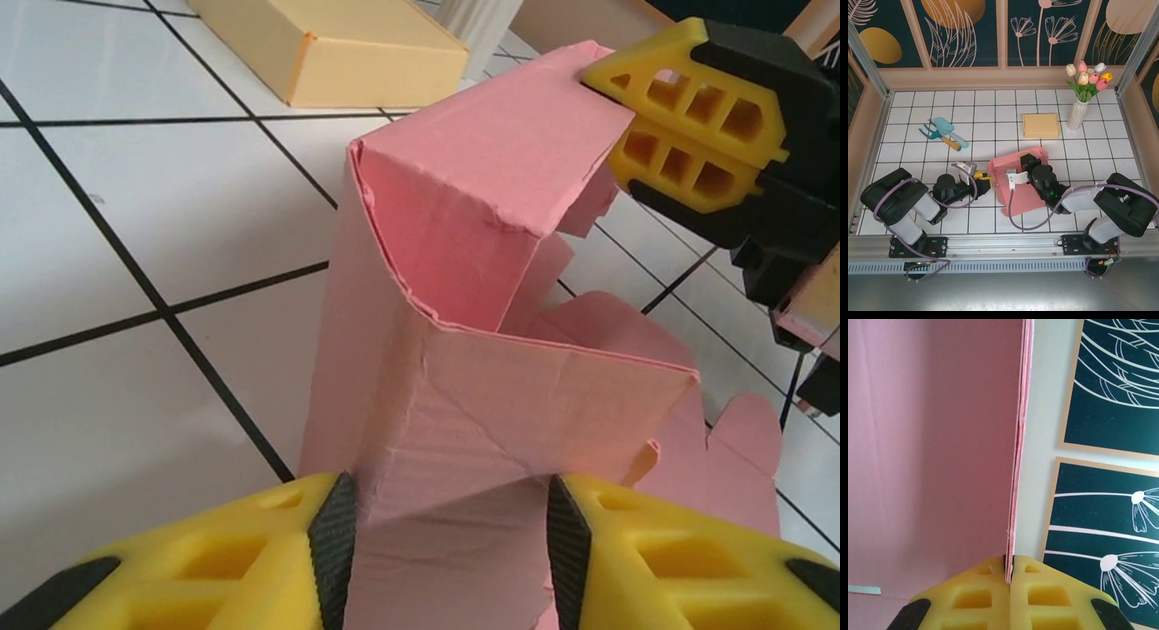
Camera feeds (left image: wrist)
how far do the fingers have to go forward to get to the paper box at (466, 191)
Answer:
The paper box at (466, 191) is 1.9 cm ahead.
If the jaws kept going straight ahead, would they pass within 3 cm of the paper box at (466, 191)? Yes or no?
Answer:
No.
